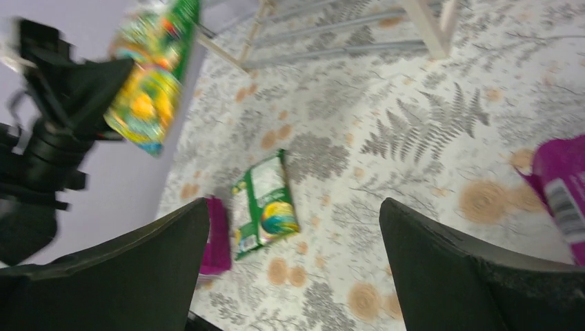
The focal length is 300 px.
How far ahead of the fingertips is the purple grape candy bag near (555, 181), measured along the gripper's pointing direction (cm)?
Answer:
The purple grape candy bag near (555, 181) is 4.9 centimeters ahead.
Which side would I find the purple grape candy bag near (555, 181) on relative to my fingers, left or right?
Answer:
Should be right.
